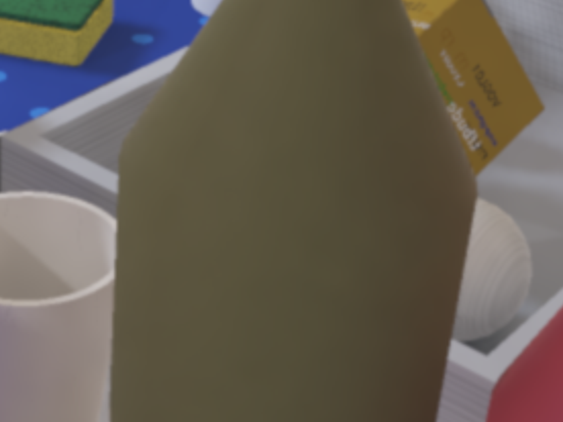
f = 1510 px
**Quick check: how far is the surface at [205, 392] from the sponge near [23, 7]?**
Approximately 59.3 cm.

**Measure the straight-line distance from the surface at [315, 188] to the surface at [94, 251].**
Approximately 27.1 cm.

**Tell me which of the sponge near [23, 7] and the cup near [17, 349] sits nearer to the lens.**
The cup.

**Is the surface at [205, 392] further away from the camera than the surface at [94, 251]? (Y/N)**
N.

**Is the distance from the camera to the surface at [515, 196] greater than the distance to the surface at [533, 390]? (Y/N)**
Y.

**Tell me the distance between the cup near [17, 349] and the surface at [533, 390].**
Approximately 24.0 cm.

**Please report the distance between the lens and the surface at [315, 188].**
Approximately 33.3 cm.

